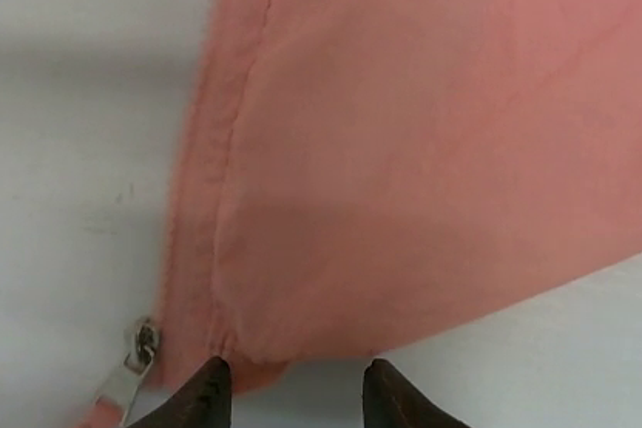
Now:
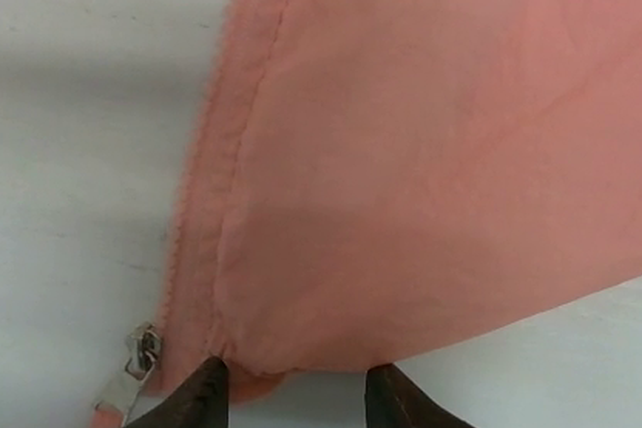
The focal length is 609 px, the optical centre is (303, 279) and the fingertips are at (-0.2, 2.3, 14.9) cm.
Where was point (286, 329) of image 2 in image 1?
[285, 319]
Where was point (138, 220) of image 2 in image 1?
[132, 209]
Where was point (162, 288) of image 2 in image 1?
[159, 280]
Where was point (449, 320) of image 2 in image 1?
[447, 305]
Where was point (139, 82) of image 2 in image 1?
[125, 67]
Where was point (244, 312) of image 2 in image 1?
[243, 302]
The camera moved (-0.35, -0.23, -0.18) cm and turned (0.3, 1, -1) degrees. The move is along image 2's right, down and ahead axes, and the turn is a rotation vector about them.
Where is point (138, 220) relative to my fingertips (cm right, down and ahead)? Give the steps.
In image 1: (132, 209)
Lens distortion: small
Without the rotation = (132, 209) rotated by (-0.3, -1, 1) degrees = (122, 209)
Shift in x = 122 - 138 = -16 px
Pixels from centre = 122 - 303 = -181 px
Depth = (focal length * move right - pixels from centre * move ahead) / shift = (609 * (-0.35) - (-181) * (-0.18)) / (-16) = (-213.15 - 32.58) / (-16) = -245.73 / (-16) = 15.4 cm
Right of the camera = (x - centre x) * depth / focal length = (138 - 303) * 15.4 / 609 = -4.2 cm
Down from the camera = (y - centre y) * depth / focal length = (220 - 279) * 15.4 / 609 = -1.5 cm
From the fingertips = (right, down, depth) - fingertips = (-4.2, -1.5, 15.4) - (-0.2, 2.3, 14.9) = (-4.0, -3.8, 0.5) cm
If I closed now, would that point be between the fingertips? no
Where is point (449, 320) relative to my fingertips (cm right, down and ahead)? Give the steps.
In image 1: (447, 305)
Lens distortion: small
Without the rotation = (447, 305) rotated by (-0.3, -1, 1) degrees = (435, 310)
Shift in x = 435 - 449 = -14 px
Pixels from centre = 435 - 303 = 132 px
Depth = (focal length * move right - pixels from centre * move ahead) / shift = (609 * (-0.35) - 132 * (-0.18)) / (-14) = (-213.15 - (-23.76)) / (-14) = -189.39 / (-14) = 13.5 cm
Right of the camera = (x - centre x) * depth / focal length = (449 - 303) * 13.5 / 609 = 3.2 cm
Down from the camera = (y - centre y) * depth / focal length = (320 - 279) * 13.5 / 609 = 0.9 cm
From the fingertips = (right, down, depth) - fingertips = (3.2, 0.9, 13.5) - (-0.2, 2.3, 14.9) = (3.4, -1.4, -1.4) cm
If I closed now, would that point be between the fingertips? no
